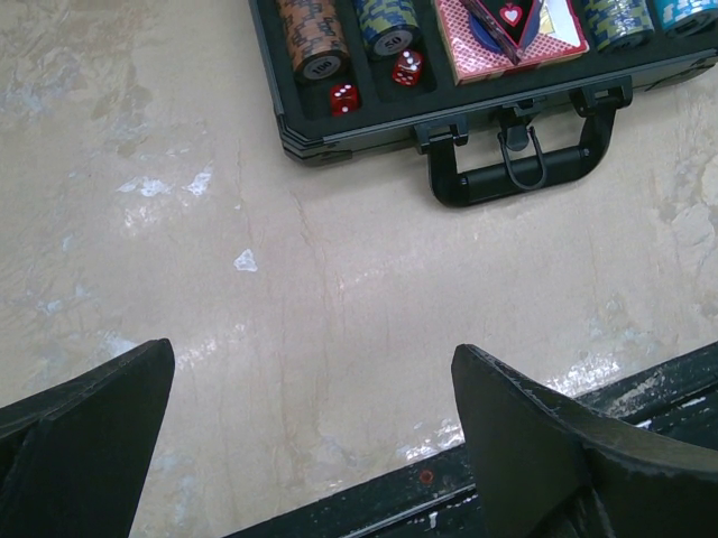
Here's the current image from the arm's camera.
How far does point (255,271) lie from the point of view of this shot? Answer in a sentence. Its depth is about 35.7 centimetres.
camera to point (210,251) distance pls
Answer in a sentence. It's 35.5 centimetres away.
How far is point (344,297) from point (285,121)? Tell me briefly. About 13.1 centimetres apart.
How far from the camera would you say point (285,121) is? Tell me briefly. Roughly 31.8 centimetres from the viewpoint.
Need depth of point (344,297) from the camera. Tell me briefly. Looks like 36.0 centimetres.
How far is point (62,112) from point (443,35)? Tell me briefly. Estimated: 28.8 centimetres.
